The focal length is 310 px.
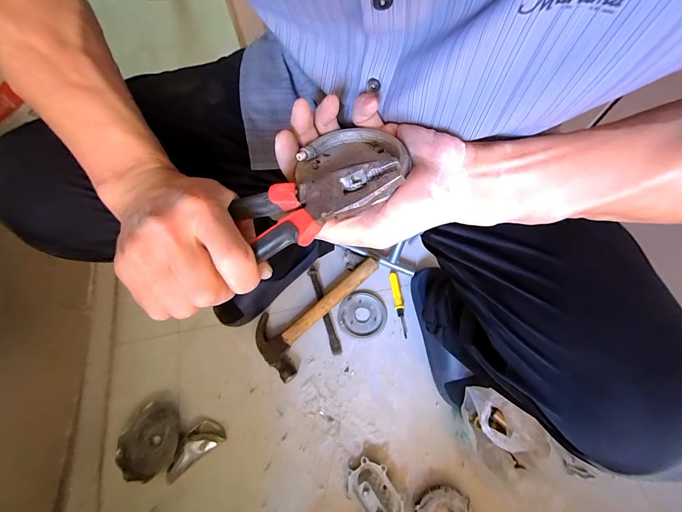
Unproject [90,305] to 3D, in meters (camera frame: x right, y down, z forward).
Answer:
(-0.471, 0.093, 0.592)

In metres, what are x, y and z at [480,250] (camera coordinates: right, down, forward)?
(0.132, -0.005, 0.298)

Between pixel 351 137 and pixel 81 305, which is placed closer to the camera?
pixel 351 137

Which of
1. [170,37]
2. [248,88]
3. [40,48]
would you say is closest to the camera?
[40,48]

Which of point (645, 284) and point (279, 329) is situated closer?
point (645, 284)

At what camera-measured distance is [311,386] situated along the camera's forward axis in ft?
2.055

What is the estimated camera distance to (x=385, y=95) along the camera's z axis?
24.9 cm

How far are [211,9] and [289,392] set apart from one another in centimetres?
141.9

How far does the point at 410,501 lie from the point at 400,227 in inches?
22.02

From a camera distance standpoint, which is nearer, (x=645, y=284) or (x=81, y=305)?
(x=645, y=284)

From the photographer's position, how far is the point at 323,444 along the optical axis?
585mm

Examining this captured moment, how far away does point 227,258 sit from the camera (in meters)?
0.190

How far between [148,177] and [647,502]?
0.876 metres

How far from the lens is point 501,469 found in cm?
50.9

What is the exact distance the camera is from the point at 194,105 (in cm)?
30.8

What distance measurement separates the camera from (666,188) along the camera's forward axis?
0.660ft

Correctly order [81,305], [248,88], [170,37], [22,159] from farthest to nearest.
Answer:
[170,37] > [81,305] > [248,88] > [22,159]

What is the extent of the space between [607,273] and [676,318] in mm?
47

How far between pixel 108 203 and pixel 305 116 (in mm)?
163

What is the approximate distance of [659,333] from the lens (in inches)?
8.24

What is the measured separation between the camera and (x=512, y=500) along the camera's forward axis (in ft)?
1.572

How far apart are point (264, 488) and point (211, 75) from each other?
2.130 ft

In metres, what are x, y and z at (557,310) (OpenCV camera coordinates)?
(0.162, 0.041, 0.236)
